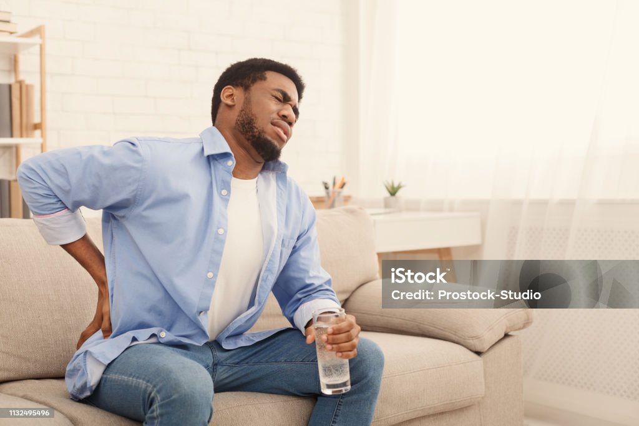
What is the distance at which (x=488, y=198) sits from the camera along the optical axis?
10.5 feet

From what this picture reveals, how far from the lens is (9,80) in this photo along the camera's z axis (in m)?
3.18

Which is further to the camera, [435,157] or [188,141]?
[435,157]

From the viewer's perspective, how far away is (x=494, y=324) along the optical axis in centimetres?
217

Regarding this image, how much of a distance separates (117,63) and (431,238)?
170 cm

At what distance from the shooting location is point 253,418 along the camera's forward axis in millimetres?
1568

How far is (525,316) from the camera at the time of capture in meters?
2.27

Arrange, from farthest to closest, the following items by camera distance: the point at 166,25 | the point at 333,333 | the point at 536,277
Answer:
the point at 166,25
the point at 536,277
the point at 333,333

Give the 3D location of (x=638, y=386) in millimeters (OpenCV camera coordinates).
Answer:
(1189, 645, 2631)

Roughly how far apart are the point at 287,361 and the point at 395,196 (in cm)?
177

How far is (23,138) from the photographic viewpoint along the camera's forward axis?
118 inches

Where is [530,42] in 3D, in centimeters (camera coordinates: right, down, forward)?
(89, -72, 297)

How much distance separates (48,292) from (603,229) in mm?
1994

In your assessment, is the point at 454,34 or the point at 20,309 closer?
the point at 20,309

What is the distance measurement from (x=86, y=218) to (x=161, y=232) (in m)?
0.55

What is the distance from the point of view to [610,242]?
2.68m

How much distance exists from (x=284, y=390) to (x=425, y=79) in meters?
2.27

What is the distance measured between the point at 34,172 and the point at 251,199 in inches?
19.6

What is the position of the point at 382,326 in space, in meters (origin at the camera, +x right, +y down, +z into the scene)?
(0.21, 0.37, 2.29)

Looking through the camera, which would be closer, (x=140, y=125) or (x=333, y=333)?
(x=333, y=333)

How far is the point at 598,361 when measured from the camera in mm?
2752

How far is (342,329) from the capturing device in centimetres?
150

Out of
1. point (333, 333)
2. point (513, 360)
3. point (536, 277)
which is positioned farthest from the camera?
point (536, 277)
